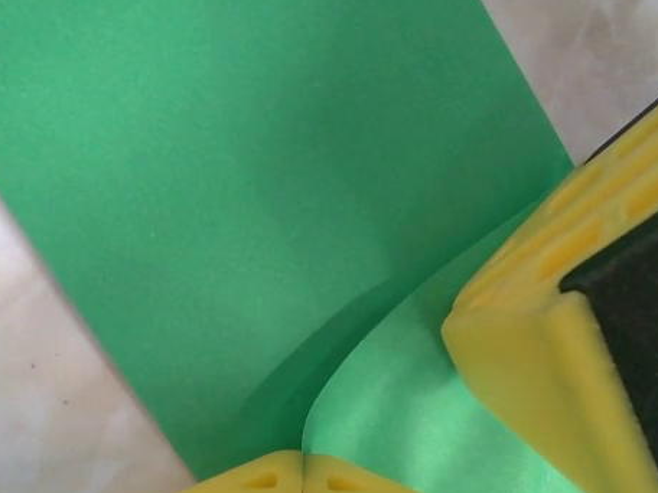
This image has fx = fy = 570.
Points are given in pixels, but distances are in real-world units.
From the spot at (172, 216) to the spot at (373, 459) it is 0.052 metres.
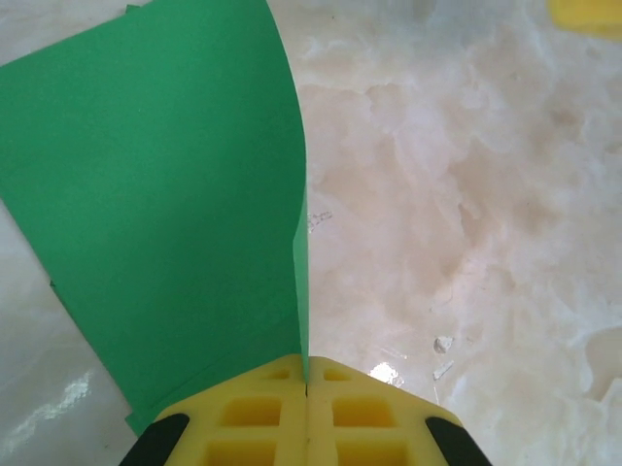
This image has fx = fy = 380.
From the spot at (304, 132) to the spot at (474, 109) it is 0.095 metres.
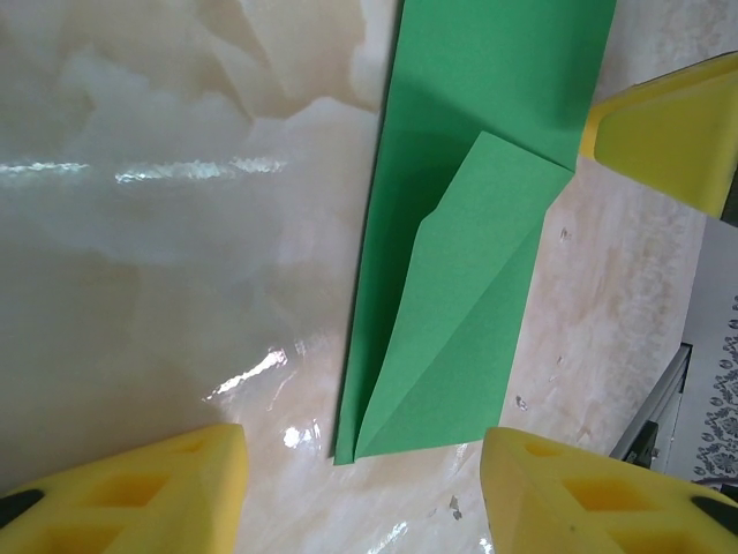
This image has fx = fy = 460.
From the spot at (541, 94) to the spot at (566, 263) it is 0.094 metres.
